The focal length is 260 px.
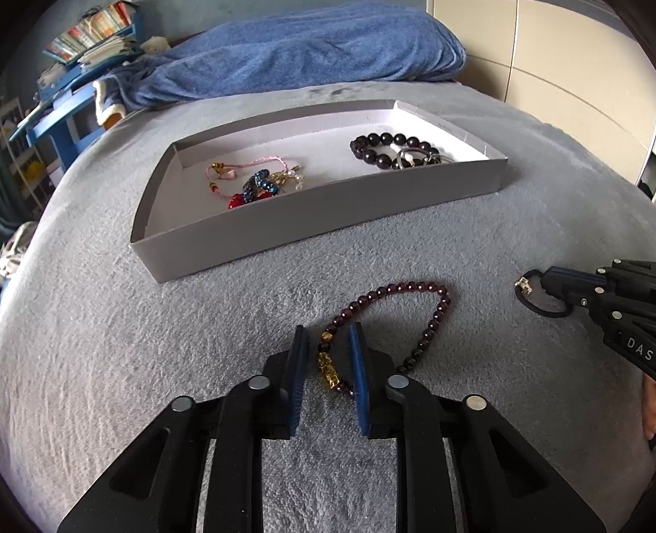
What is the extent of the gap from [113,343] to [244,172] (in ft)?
0.608

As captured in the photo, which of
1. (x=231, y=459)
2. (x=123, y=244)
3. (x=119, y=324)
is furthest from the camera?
(x=123, y=244)

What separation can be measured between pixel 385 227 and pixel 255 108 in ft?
1.317

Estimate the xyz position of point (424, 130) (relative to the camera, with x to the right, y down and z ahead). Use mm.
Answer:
(116, -165, 265)

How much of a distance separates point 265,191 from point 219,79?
0.777 m

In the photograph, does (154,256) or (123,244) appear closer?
(154,256)

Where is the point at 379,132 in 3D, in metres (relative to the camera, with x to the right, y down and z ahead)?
(0.063, -0.164, 0.281)

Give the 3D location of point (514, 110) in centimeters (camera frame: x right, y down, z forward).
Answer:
(58.4, -49.4, 53.7)

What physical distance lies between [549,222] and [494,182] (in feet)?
0.223

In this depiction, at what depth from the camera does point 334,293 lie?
0.132 metres

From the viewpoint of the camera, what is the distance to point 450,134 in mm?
232

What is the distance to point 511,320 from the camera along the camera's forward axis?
11.3cm

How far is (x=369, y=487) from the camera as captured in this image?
2.74 inches

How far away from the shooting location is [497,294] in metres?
0.126

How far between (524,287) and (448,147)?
0.186 meters

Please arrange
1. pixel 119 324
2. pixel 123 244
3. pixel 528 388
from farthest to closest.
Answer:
pixel 123 244, pixel 119 324, pixel 528 388

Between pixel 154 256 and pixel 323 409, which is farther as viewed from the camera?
pixel 154 256

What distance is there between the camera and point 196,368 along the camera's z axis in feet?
0.346

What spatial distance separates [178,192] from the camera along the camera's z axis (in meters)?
0.211

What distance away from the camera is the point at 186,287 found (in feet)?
0.453

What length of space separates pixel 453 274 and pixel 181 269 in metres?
0.160

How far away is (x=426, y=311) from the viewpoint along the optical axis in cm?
12.2

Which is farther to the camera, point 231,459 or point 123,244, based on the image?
point 123,244
